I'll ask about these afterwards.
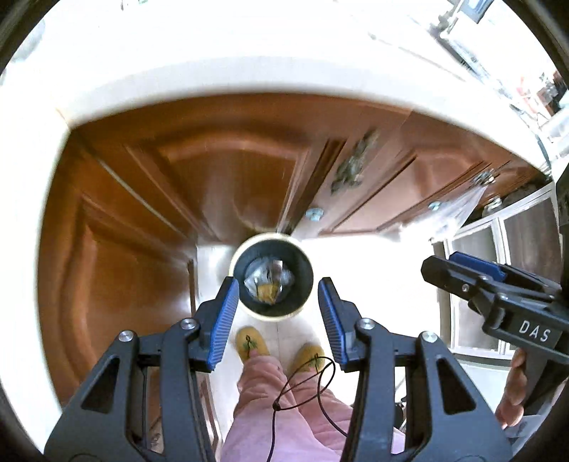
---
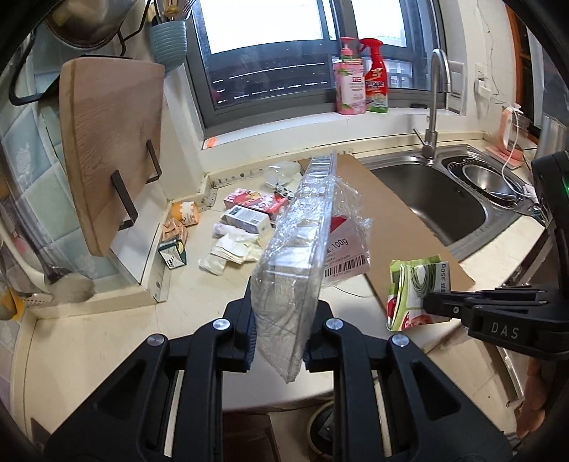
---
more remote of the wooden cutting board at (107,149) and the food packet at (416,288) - The wooden cutting board.
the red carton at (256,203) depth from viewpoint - 44.6 cm.
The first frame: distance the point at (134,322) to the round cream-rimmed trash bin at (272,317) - 41.6 cm.
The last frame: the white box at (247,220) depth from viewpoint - 40.8 cm.
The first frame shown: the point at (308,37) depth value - 14.6 cm.
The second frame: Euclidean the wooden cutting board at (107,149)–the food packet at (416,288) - 36.1 cm.
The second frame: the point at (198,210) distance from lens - 50.3 cm.
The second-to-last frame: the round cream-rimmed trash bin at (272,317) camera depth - 61.0 cm.
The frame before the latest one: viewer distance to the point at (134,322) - 27.1 cm.
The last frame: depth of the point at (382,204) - 42.3 cm.
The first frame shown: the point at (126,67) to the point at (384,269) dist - 100.3 cm.
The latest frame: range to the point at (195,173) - 51.9 cm.
